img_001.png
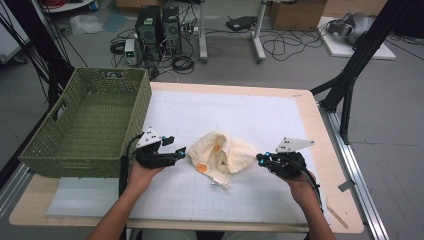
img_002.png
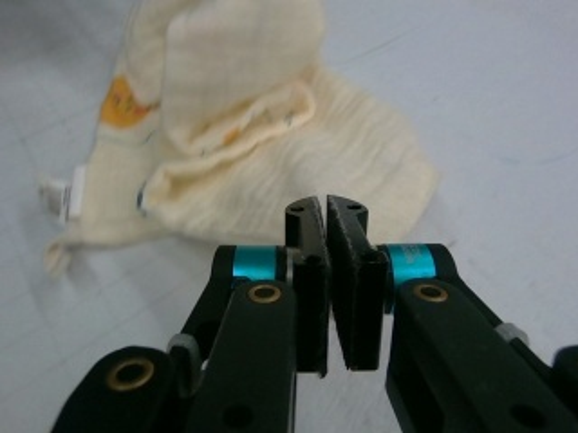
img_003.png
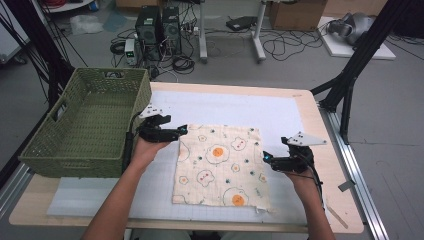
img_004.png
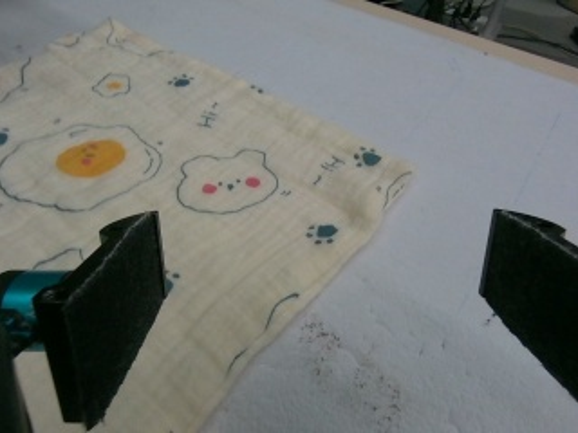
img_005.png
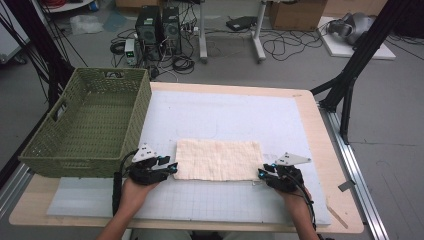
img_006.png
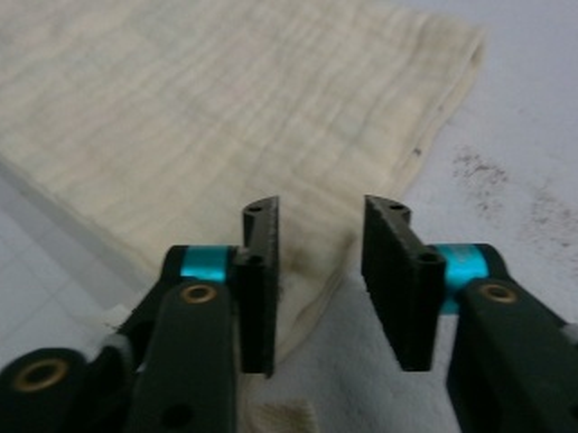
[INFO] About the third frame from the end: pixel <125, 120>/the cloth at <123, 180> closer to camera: the cloth at <123, 180>
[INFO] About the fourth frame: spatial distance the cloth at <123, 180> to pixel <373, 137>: 150 mm
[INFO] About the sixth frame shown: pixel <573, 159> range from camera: 131 mm
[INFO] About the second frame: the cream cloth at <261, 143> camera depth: 208 mm
